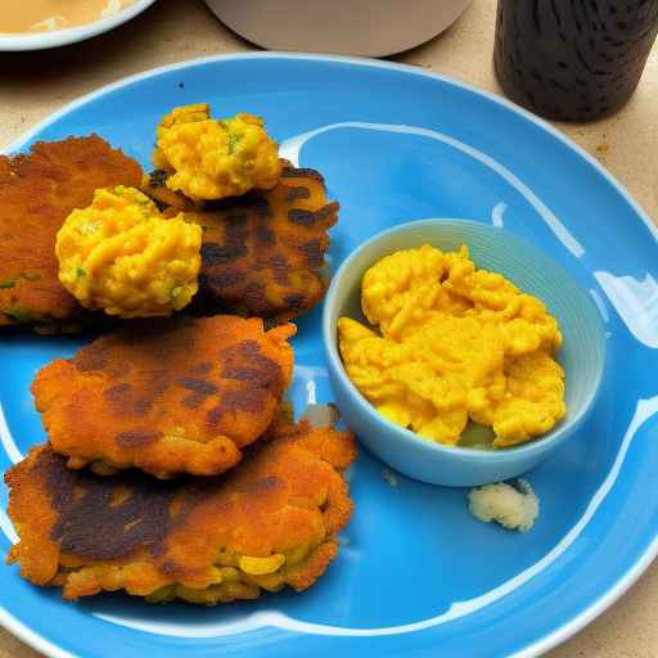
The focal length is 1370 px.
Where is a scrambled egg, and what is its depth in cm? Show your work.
Pixel: (454, 348)
Edge pixels: (361, 300), (564, 408)
Span in pixels = √((564 − 361)² + (408 − 300)²) = 230 px
True span ≈ 7.1 cm
Distance = focal length × true span ÷ span in pixels = 1370 × 7.1 ÷ 230 = 42.3 cm
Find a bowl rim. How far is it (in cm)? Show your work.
Pixel: (418, 438)
Edge pixels: (330, 284), (577, 428)
Span in pixels = √((577 − 330)² + (428 − 284)²) = 286 px
True span ≈ 8.5 cm
Distance = focal length × true span ÷ span in pixels = 1370 × 8.5 ÷ 286 = 40.7 cm
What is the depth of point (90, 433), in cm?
39.3
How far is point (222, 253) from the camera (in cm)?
45.0
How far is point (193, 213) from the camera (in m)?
0.458
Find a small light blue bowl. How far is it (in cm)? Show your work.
Pixel: (523, 276)
Edge pixels: (351, 428), (575, 282)
Span in pixels = √((575 − 351)² + (428 − 282)²) = 267 px
True span ≈ 8.4 cm
Distance = focal length × true span ÷ span in pixels = 1370 × 8.4 ÷ 267 = 43.1 cm
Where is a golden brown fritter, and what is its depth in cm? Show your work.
Pixel: (185, 523)
Edge pixels: (21, 539), (350, 508)
Span in pixels = √((350 − 21)² + (539 − 508)²) = 330 px
True span ≈ 9.4 cm
Distance = focal length × true span ÷ span in pixels = 1370 × 9.4 ÷ 330 = 39.0 cm
